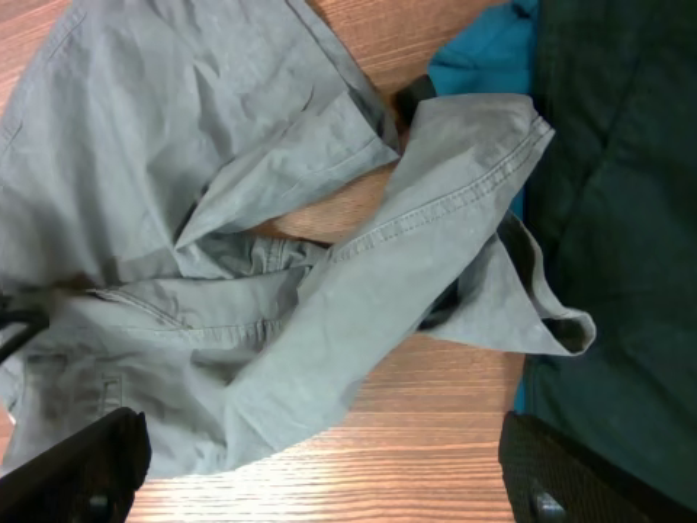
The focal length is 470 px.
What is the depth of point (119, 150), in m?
0.38
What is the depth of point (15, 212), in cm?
41.4
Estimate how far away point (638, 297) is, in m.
0.29
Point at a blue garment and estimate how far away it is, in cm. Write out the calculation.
Location: (481, 66)
Endpoints: (440, 48), (533, 46)
Apparent span = √((533 - 440)² + (48 - 46)²) = 93 px
Actual span ≈ 5.5 cm
Distance from the camera = focal length × actual span / apparent span = 470 × 5.5 / 93 = 27.8 cm
